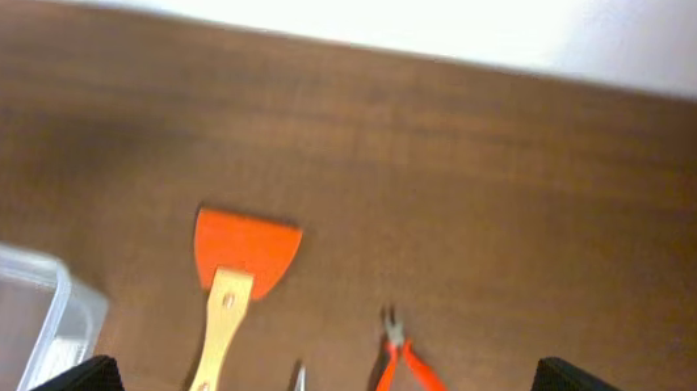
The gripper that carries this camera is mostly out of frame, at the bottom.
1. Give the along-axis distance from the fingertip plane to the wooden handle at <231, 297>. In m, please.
about 0.242 m
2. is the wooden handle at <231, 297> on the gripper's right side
nope
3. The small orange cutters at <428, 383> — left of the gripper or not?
nope
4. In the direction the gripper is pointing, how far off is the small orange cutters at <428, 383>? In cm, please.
about 20.7 cm
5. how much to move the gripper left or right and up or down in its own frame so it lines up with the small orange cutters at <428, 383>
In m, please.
right 0.088 m and down 0.209 m
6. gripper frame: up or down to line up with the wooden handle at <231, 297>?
down
